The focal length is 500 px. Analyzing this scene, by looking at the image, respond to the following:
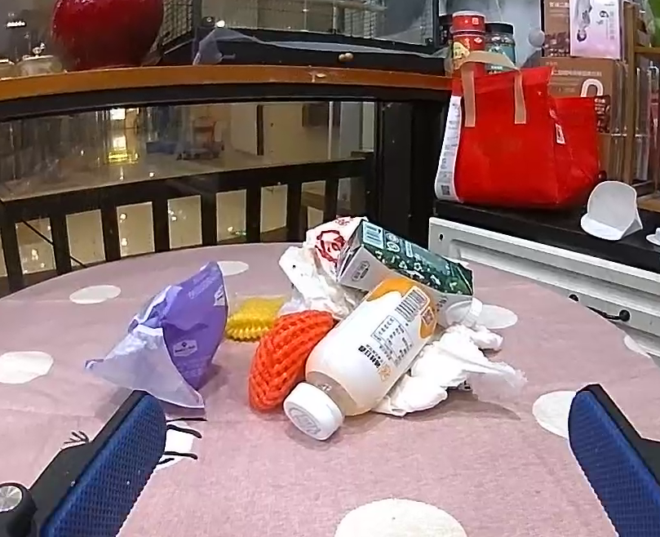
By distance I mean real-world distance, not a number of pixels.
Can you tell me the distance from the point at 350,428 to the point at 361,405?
2.4 cm

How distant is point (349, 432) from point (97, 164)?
1.13 m

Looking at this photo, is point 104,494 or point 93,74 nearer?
point 104,494

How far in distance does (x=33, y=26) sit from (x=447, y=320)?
1471 millimetres

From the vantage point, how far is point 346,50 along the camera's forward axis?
88.8 centimetres

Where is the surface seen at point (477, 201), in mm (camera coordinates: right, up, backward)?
(281, 128, -923)

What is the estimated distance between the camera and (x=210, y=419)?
0.36 metres

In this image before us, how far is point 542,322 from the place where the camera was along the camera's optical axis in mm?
510

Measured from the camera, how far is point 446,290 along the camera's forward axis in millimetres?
424

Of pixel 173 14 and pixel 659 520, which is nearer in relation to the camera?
pixel 659 520

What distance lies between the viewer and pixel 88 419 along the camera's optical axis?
34.7cm

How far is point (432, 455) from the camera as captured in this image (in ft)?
1.03

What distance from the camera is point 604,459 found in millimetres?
90

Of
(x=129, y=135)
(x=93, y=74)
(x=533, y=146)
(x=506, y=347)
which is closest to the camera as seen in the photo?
(x=506, y=347)

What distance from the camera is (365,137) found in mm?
1640

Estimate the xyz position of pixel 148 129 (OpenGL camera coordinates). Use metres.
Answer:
(-0.492, 0.368, -1.253)

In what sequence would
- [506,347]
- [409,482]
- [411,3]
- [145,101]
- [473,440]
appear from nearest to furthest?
[409,482]
[473,440]
[506,347]
[145,101]
[411,3]

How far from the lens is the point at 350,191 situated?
5.369 ft

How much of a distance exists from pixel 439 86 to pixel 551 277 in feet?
1.46

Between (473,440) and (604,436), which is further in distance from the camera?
(473,440)

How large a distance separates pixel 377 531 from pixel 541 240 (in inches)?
26.44

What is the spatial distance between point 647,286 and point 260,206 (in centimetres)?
109.3

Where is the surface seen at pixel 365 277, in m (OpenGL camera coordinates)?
(0.029, -0.007, -0.418)
